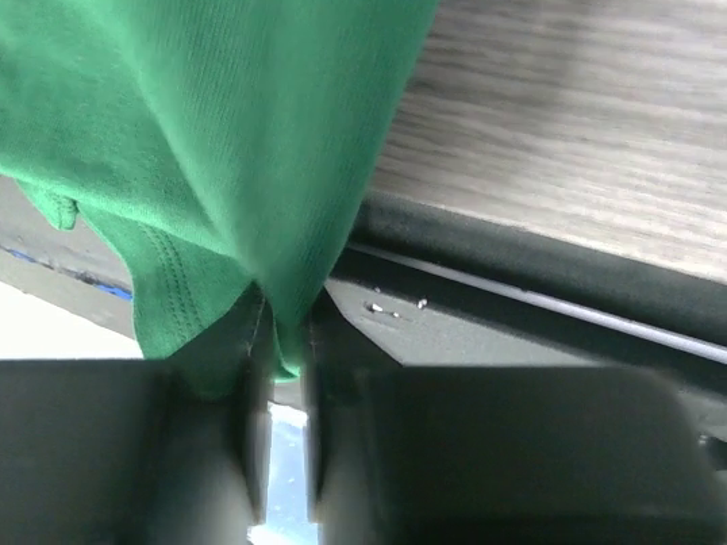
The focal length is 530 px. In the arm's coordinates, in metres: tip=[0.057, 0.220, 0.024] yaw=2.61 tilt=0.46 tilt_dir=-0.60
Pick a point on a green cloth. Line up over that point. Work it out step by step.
Green cloth: pixel (196, 57)
Where the gripper would land: (305, 253)
Error right in the picture ≈ -0.018 m
Error up in the picture ≈ 0.068 m
Picture right, in the arm's axes = (cos(yaw), sin(yaw)) = (cos(2.61), sin(2.61)) = (-0.862, 0.507)
Picture up, in the arm's axes = (-sin(yaw), cos(yaw)) = (-0.507, -0.862)
Move = error right · picture right + error up · picture up = -0.018 · (-0.862, 0.507) + 0.068 · (-0.507, -0.862) = (-0.019, -0.068) m
Target = tip + move = (0.057, 0.220) + (-0.019, -0.068) = (0.038, 0.152) m
Length of the move = √((-0.019)² + (-0.068)²) = 0.071 m
Lined up before the move (within 0.02 m)? 0.071 ≥ 0.02, so no
